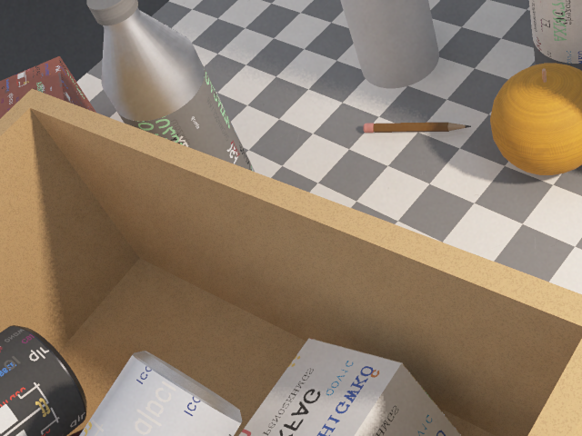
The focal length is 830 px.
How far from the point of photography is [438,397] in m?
0.496

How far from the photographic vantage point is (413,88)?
69.7 cm

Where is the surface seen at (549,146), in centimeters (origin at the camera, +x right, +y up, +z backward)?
(17.2, 4.7, -55.1)

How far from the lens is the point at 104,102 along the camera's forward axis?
31.92 inches

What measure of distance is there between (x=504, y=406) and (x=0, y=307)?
1.111 ft

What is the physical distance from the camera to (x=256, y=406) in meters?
0.547

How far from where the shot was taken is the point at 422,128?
0.657m

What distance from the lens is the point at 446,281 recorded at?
374 millimetres

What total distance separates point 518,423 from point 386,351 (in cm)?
8.4

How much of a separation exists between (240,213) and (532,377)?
176 millimetres

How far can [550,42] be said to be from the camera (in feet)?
1.977

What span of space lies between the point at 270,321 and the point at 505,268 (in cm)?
25.1

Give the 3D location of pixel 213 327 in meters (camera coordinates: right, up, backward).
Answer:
(-0.056, -0.078, -0.598)

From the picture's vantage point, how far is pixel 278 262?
0.484 meters

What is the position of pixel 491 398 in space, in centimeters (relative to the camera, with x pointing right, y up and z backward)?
(10.8, -9.7, -44.7)

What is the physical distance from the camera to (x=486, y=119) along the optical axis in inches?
25.62

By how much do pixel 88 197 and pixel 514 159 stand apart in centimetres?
30.2

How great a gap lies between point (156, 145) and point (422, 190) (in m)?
0.229
